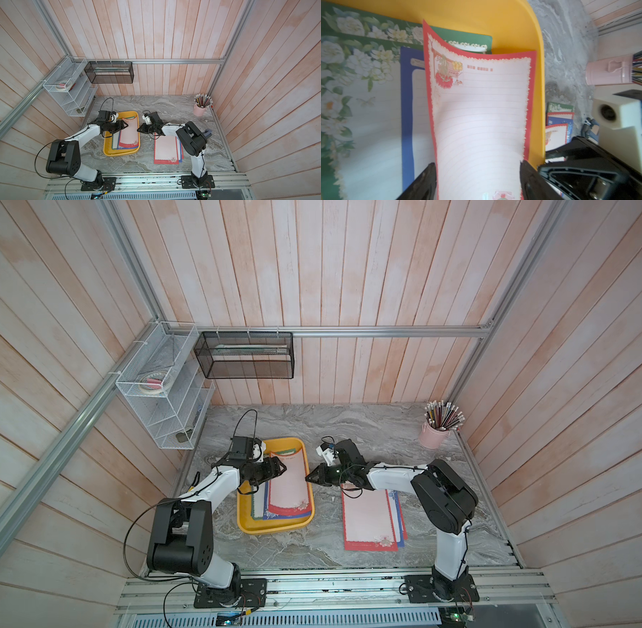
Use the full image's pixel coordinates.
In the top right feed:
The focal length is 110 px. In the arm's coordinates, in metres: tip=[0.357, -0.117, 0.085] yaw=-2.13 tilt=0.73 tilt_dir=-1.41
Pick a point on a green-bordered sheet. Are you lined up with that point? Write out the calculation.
Green-bordered sheet: at (355, 69)
Spot straight below the gripper: (454, 144)
Gap right in the image ≈ -0.085 m
Gap up in the image ≈ 0.078 m
Image right, in the arm's axes = (cos(yaw), sin(yaw)) = (cos(-2.13), sin(-2.13)) = (-0.531, -0.848)
Image up, in the arm's axes = (-sin(yaw), cos(yaw)) = (0.848, -0.531)
Move = gap right × image right + gap up × image up = -0.085 × (-0.531, -0.848) + 0.078 × (0.848, -0.531) = (0.111, 0.031) m
Target = tip + move = (0.357, -0.117) + (0.111, 0.031) = (0.468, -0.086) m
Length of the move = √(0.111² + 0.031²) = 0.115 m
Lined up (within 0.02 m)? 0.115 ≥ 0.02, so no
